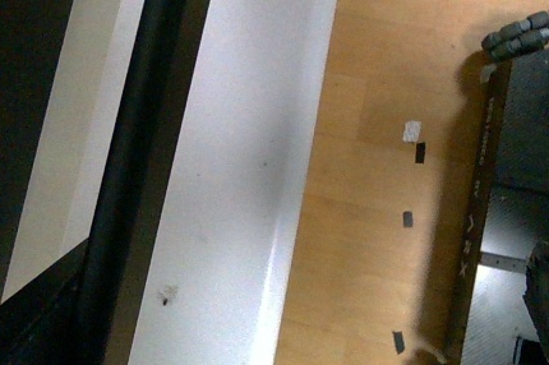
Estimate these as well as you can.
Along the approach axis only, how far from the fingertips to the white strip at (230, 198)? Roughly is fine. Approx. 119 millimetres.
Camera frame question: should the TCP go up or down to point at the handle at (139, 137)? Up.
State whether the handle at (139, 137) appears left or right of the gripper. Left.
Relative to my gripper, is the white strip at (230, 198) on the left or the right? Left.
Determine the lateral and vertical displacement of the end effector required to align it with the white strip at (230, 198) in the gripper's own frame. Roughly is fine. Left: 27 millimetres, down: 82 millimetres.
